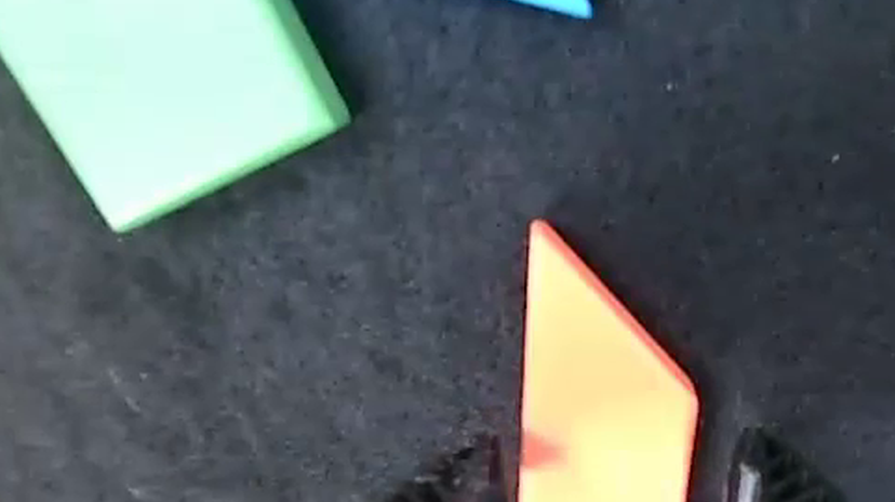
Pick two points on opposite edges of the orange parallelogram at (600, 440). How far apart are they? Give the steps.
Real span ~ 2.6 cm
Edges: (521, 436), (694, 445)
Apparent span = sqrt((694 - 521)**2 + (445 - 436)**2) = 173 px
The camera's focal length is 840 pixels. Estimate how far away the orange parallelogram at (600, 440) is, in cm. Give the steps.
Depth = focal length * real span / apparent span = 840 * 2.6 / 173 = 12.6 cm
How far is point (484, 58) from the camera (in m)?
0.112
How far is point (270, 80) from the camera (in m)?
0.107
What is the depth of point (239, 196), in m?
0.121
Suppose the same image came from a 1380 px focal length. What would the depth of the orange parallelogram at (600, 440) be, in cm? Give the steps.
Depth = focal length * real span / apparent span = 1380 * 2.6 / 173 = 20.7 cm
